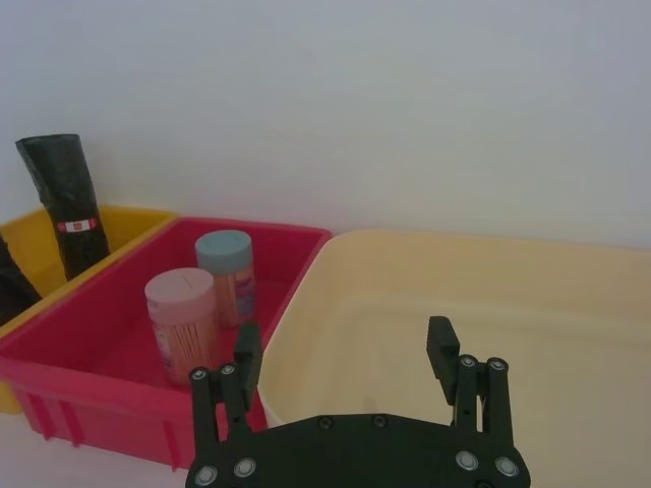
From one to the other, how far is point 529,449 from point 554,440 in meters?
0.020

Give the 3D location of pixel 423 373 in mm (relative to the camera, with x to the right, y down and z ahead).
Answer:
(78, 105, 322)

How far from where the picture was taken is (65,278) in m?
0.450

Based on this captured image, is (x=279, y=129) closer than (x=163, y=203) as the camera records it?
Yes

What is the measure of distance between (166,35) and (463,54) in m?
0.274

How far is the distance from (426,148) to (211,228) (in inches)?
9.28

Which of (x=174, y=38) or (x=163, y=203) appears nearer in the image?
(x=174, y=38)

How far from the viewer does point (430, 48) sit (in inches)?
12.69

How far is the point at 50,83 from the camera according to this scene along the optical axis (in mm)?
431

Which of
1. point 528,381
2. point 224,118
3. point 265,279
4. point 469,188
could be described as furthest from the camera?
point 265,279

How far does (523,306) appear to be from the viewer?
0.377m

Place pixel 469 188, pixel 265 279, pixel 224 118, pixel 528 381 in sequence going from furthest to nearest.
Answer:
pixel 265 279, pixel 224 118, pixel 469 188, pixel 528 381

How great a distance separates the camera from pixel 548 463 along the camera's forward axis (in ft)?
0.823

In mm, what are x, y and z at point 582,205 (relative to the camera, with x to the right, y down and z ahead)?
(221, -33, 343)

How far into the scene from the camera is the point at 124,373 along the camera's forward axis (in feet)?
1.063

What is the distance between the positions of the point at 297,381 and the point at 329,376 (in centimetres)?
3.6

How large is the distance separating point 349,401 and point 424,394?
0.190 feet

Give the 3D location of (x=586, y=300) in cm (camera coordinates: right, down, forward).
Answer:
(23.3, 5.1, 35.6)

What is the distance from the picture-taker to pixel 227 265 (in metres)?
0.341

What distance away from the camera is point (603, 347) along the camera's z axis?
33.2 cm

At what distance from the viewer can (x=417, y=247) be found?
383mm

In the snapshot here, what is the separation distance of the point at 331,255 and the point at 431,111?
0.509 ft
